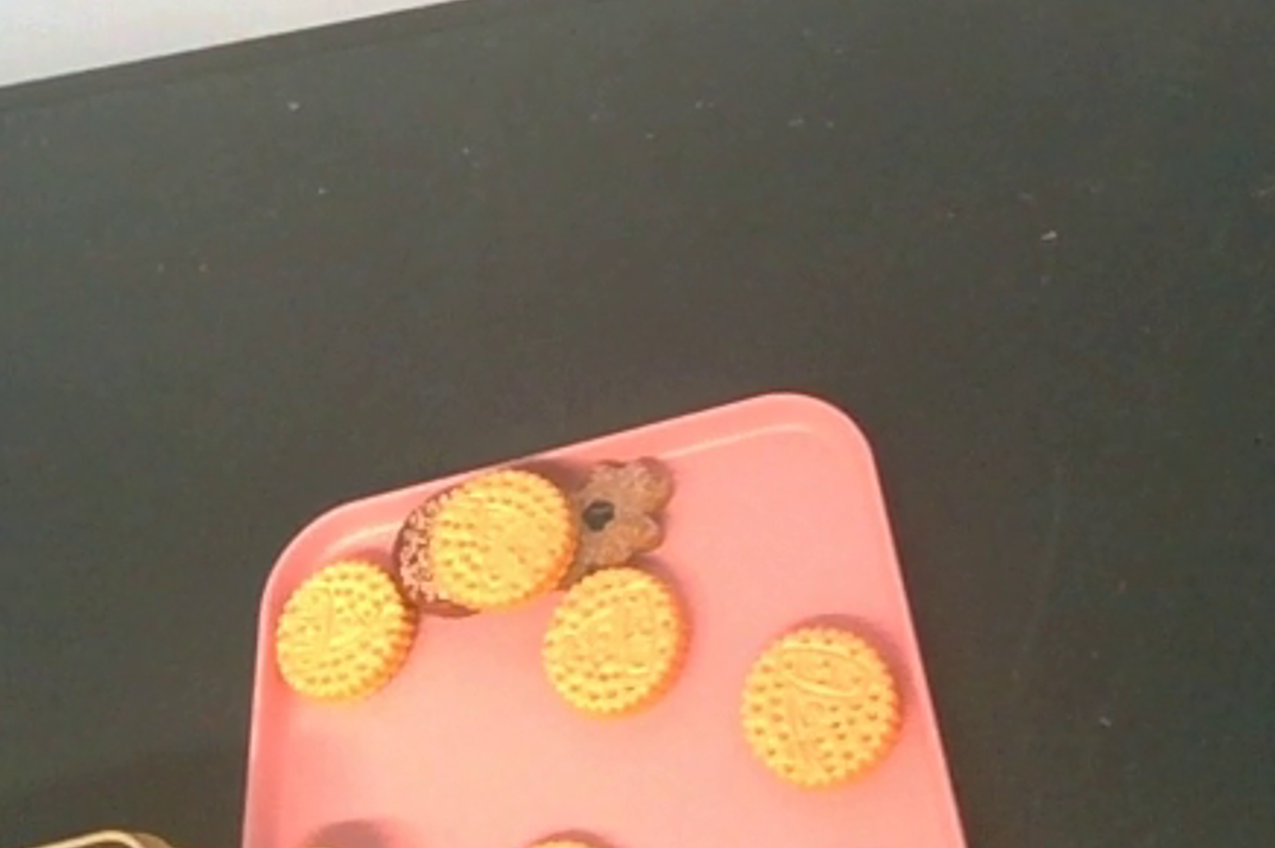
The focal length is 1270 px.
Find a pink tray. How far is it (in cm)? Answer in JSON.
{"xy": [422, 779], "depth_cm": 39.9}
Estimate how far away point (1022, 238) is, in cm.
46.4
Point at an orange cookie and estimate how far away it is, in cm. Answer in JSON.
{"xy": [820, 709], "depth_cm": 37.2}
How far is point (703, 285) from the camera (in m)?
0.486
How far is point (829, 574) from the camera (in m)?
0.406
